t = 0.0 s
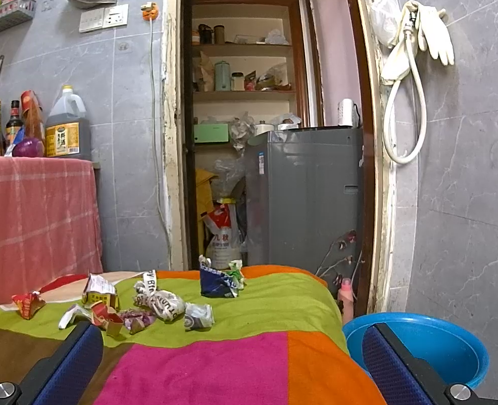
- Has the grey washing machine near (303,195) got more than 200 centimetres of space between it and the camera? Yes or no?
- no
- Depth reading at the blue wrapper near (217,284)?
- roughly 43.2 centimetres
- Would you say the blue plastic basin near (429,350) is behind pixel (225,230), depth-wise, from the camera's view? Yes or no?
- no
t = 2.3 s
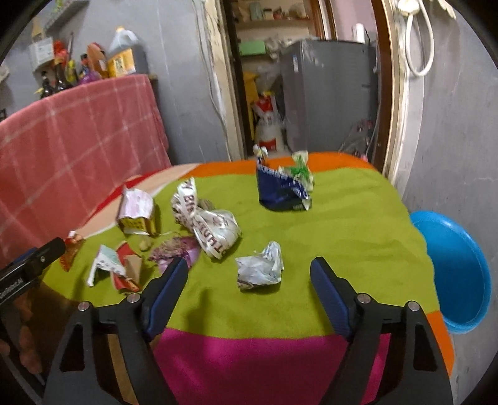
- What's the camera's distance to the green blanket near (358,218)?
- roughly 16.6 centimetres
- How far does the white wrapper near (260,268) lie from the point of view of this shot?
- roughly 12.5 centimetres
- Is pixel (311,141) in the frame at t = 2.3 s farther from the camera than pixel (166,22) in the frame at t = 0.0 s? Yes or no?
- yes
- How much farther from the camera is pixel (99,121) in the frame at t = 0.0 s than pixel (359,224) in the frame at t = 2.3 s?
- 70.6 centimetres
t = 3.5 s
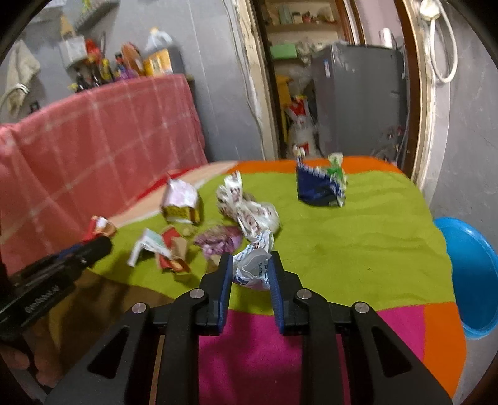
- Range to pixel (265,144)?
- roughly 70.3 centimetres
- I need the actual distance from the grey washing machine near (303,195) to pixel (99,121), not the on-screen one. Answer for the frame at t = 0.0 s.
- roughly 88.3 centimetres
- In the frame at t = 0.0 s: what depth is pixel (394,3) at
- roughly 90.3 centimetres
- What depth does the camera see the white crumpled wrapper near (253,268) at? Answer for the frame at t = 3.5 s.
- roughly 11.4 centimetres
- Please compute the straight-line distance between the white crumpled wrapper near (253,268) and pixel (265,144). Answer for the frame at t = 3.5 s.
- roughly 65.6 centimetres
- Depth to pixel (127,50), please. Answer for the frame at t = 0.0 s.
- roughly 85.6 centimetres
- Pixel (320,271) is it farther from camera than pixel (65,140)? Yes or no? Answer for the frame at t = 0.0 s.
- yes
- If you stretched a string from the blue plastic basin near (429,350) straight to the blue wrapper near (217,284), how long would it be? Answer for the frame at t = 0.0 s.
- roughly 44.0 centimetres
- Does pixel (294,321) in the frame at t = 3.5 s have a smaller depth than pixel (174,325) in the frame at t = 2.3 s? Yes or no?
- yes
